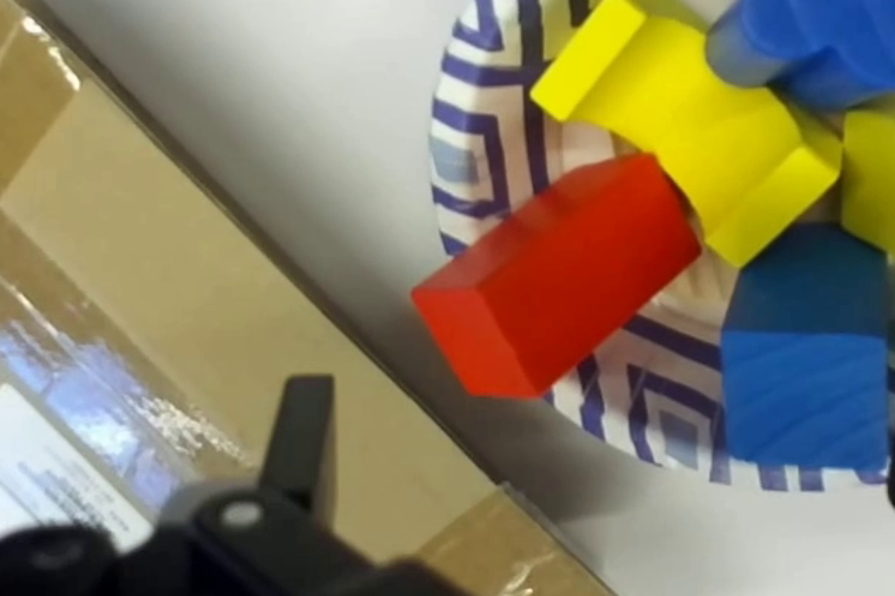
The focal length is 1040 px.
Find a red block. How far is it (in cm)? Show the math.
Pixel: (535, 295)
Endpoints: (450, 362), (674, 190)
Apparent size = sqrt((674 - 450)^2 + (362 - 190)^2) = 282 px
Physical size: about 6.4 cm
Distance = focal length * physical size / apparent size = 1040 * 6.4 / 282 = 23.6 cm
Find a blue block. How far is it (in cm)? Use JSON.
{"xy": [830, 30], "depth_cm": 18.2}
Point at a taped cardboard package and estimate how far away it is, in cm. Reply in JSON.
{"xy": [14, 239], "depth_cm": 26.9}
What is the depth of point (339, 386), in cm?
25.4
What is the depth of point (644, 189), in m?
0.233
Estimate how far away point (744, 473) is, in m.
0.245
